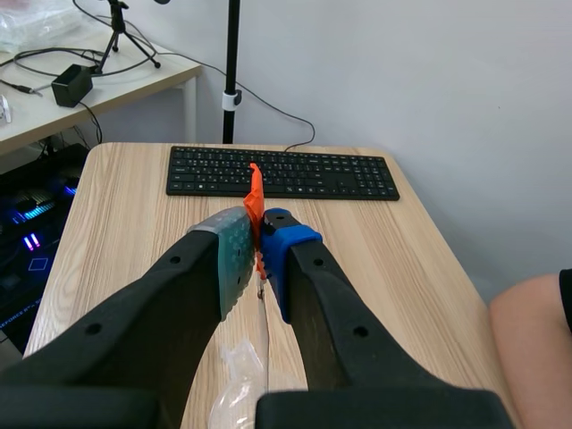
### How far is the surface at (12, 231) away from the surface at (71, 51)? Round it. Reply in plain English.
The Euclidean distance from the surface at (12, 231) to the surface at (71, 51) measures 47 cm.

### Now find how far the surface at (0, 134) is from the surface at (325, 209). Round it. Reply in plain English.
Going straight from the surface at (325, 209) to the surface at (0, 134) covers 60 cm.

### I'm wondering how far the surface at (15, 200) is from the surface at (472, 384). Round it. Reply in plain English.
The direct distance between the surface at (472, 384) and the surface at (15, 200) works out to 103 cm.

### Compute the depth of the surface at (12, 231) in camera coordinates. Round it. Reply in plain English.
The camera is separated from the surface at (12, 231) by 81 cm.

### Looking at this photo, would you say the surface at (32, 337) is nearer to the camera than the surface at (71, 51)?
Yes

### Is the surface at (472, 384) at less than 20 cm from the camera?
No

